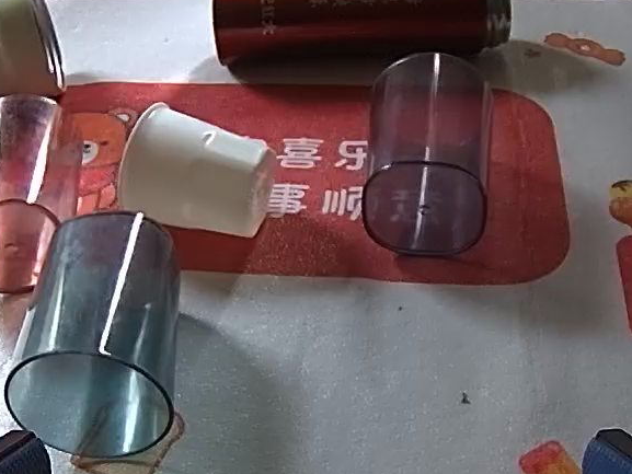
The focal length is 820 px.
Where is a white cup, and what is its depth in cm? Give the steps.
Pixel: (187, 173)
Edge pixels: (124, 150), (267, 197)
Span in the image = √((267 - 124)² + (197 - 150)²) = 151 px
True span ≈ 7.6 cm
Depth = focal length × true span / span in the image = 820 × 7.6 / 151 = 41.3 cm
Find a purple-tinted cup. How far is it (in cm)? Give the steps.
Pixel: (424, 203)
Edge pixels: (370, 151), (487, 157)
Span in the image = √((487 - 370)² + (157 - 151)²) = 117 px
True span ≈ 5.6 cm
Depth = focal length × true span / span in the image = 820 × 5.6 / 117 = 39.2 cm
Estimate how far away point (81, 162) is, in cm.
44.9
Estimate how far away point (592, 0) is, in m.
0.613
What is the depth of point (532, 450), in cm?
32.6
